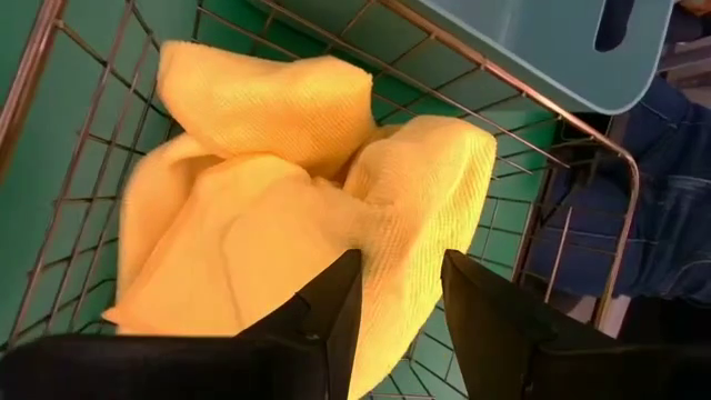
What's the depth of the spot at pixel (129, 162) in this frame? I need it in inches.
About 8.1 inches
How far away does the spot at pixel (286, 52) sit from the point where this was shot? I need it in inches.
About 9.3 inches
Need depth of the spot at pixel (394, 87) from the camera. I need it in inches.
About 11.0 inches
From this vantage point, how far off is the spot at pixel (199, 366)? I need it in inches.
About 1.4 inches
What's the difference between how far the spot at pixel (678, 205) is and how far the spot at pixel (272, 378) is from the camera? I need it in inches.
About 19.5 inches
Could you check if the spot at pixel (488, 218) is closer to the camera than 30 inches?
Yes
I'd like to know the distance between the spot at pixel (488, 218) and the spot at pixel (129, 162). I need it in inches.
About 11.5 inches
